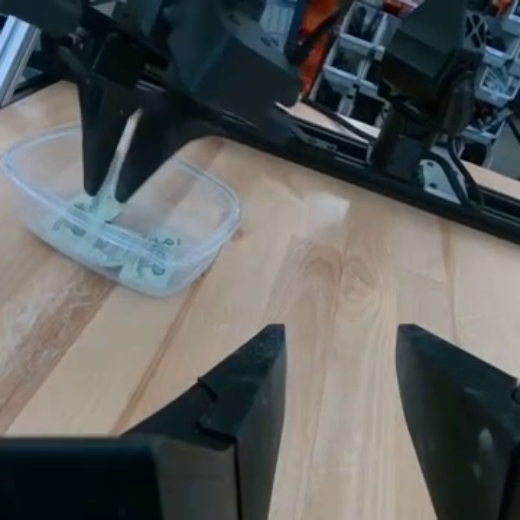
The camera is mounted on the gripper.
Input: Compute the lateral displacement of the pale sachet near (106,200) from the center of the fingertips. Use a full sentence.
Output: The left/right gap between the gripper fingers and the pale sachet near (106,200) measures 131 mm to the left.
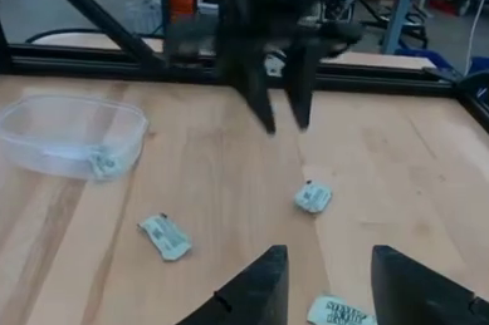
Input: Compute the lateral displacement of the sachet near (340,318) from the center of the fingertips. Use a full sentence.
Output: The left/right gap between the gripper fingers and the sachet near (340,318) measures 30 mm to the right.
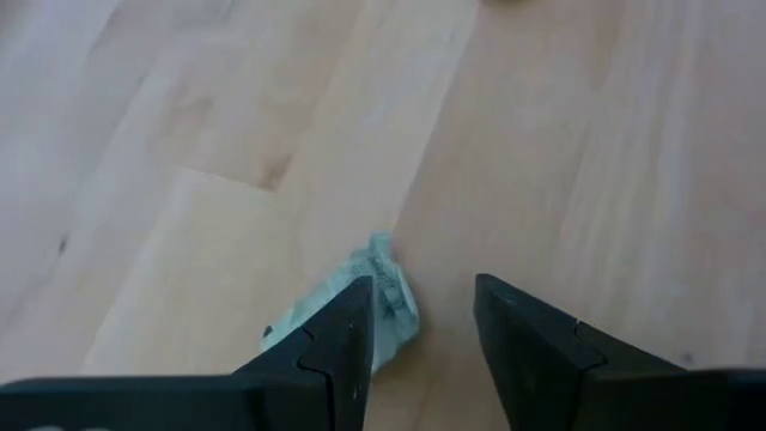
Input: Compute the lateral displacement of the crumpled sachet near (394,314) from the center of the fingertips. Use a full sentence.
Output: The left/right gap between the gripper fingers and the crumpled sachet near (394,314) measures 8 mm to the left.
